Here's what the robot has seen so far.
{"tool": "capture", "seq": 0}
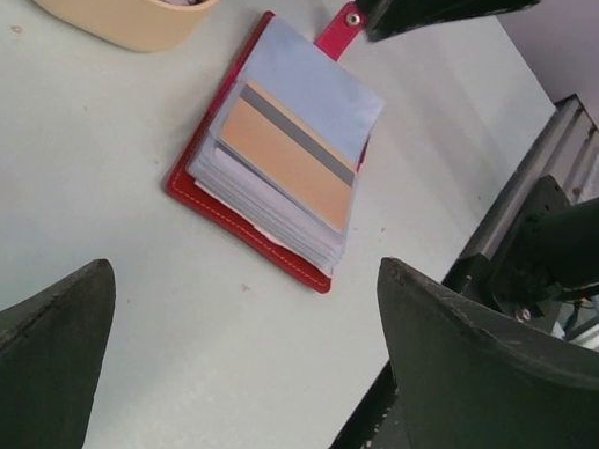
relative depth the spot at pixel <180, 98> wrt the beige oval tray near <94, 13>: 42 millimeters
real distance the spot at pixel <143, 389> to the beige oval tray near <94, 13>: 168 millimeters
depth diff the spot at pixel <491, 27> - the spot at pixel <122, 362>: 369 millimeters
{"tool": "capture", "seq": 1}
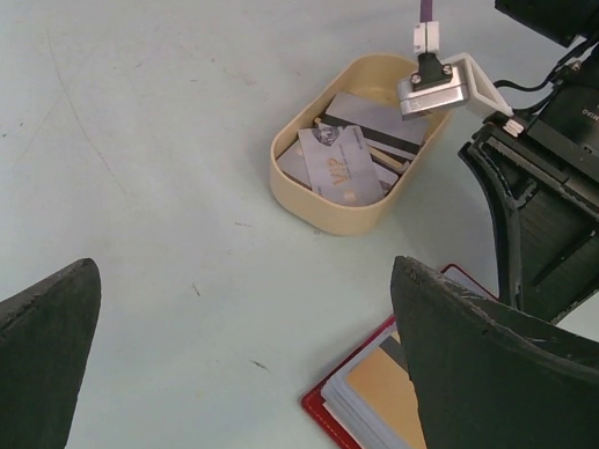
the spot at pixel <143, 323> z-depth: 336 millimeters
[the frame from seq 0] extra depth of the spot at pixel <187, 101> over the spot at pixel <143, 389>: 63 millimeters
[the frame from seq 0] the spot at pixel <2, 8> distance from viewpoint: 211 millimeters
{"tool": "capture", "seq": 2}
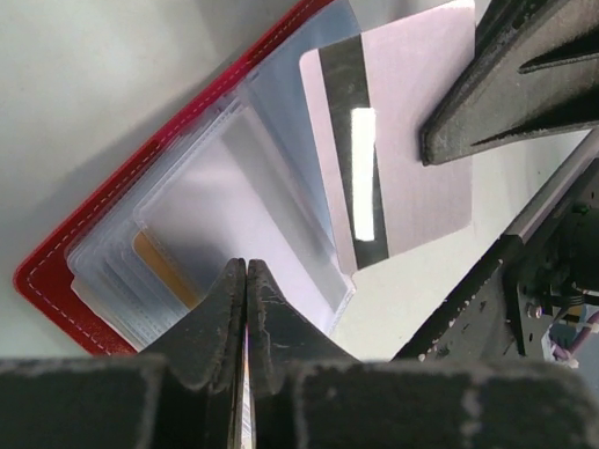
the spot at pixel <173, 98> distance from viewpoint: 153 millimeters
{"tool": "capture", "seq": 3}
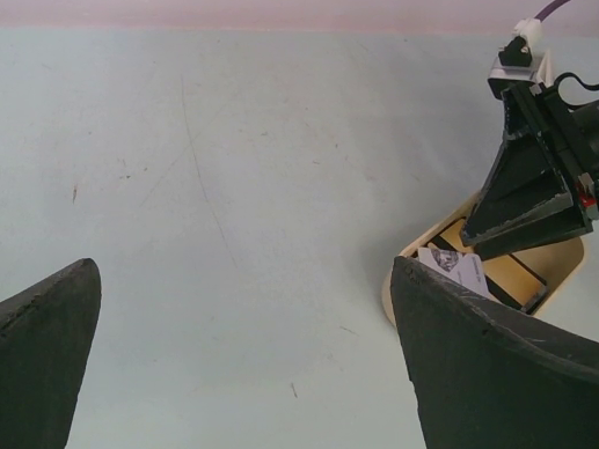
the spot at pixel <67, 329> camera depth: 117 millimeters
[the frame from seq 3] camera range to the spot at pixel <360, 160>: 522 millimeters
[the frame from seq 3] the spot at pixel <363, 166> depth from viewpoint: 518 millimeters
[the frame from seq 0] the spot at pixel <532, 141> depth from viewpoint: 527 millimeters
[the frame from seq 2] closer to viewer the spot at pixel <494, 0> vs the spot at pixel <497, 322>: the spot at pixel <494, 0>
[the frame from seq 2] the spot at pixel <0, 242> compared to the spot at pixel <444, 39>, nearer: the spot at pixel <0, 242>
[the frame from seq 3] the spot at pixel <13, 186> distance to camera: 411 millimeters
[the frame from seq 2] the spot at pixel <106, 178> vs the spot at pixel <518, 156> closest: the spot at pixel <106, 178>
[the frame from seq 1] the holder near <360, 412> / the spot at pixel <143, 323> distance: 154 millimeters
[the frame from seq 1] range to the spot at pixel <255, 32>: 540 millimeters
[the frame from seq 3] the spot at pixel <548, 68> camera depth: 430 millimeters
